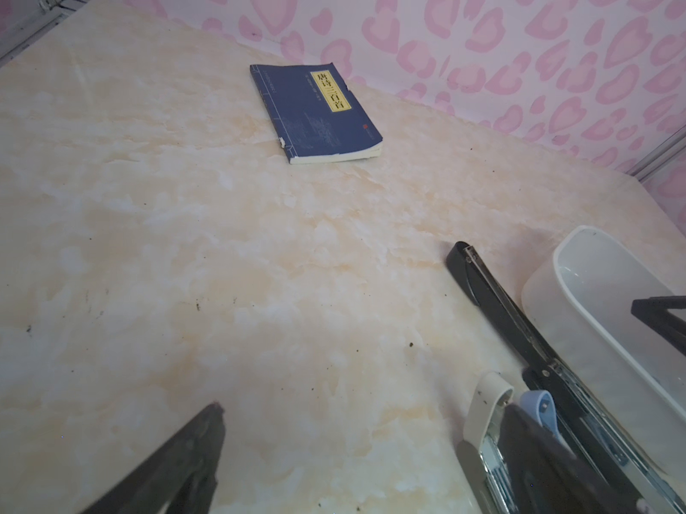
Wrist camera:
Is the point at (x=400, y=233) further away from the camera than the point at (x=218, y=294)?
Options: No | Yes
Yes
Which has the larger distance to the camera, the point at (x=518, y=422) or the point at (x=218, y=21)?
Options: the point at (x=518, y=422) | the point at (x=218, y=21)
the point at (x=218, y=21)
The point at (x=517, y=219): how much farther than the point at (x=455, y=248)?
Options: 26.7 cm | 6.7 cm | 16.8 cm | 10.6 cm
10.6 cm
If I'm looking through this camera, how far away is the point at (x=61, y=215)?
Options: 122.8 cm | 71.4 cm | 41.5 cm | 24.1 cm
24.1 cm
